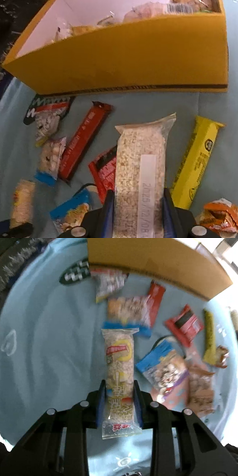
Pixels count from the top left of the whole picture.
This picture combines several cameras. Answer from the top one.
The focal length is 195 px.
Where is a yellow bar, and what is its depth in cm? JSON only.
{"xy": [196, 166], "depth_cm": 18.8}
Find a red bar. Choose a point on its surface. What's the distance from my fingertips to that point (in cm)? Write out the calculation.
Where the fingertips would meet: at (141, 200), depth ≈ 12.9 cm
Red bar: at (83, 144), depth ≈ 25.7 cm
Forward = object depth − fingertip depth = 25.7 − 12.9 = 12.8 cm
Right of the fingertips ≈ -7.8 cm
Down from the fingertips ≈ -3.9 cm
Distance = √(forward² + right² + down²) = √(12.8² + (-7.8)² + (-3.9)²) = 15.5 cm
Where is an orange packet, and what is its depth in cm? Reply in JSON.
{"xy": [228, 219], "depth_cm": 14.9}
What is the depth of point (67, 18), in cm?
34.2
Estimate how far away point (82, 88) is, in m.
0.282
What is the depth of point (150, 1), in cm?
30.9
